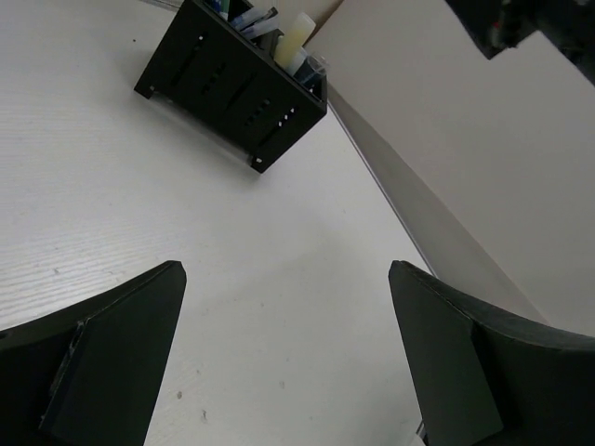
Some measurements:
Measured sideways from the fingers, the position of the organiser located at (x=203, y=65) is 99 millimeters to the left.
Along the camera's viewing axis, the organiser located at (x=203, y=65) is 393 millimeters out.
